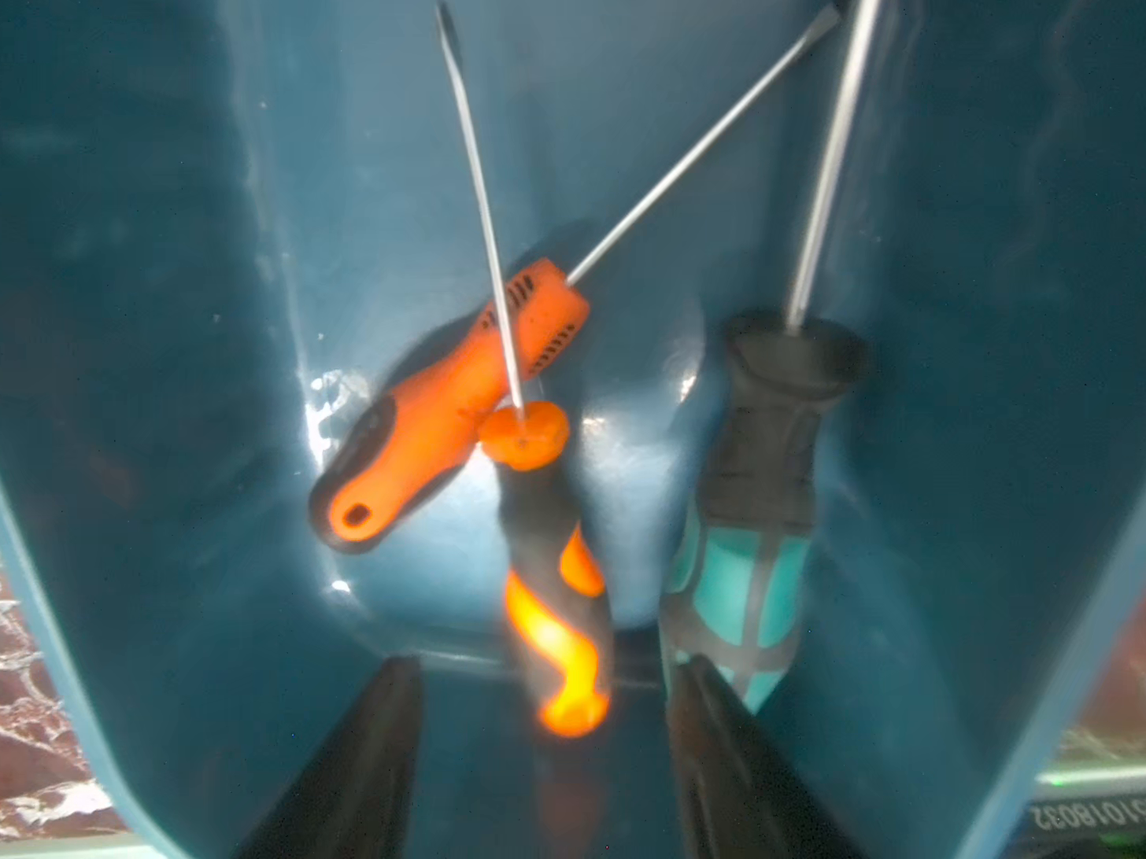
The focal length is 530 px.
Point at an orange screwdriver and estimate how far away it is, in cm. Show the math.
Location: (558, 591)
Opposite edges: (474, 128), (580, 736)
Apparent size = √((580 - 474)² + (736 - 128)²) = 617 px
Physical size ≈ 14.3 cm
Depth = focal length · physical size / apparent size = 530 · 14.3 / 617 = 12.3 cm
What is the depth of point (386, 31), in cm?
11.0
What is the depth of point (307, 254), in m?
0.128
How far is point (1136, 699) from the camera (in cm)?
15.8
